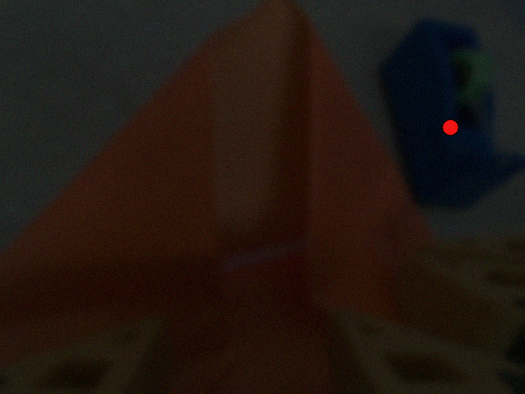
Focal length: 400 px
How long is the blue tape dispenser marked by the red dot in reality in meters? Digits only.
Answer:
0.163
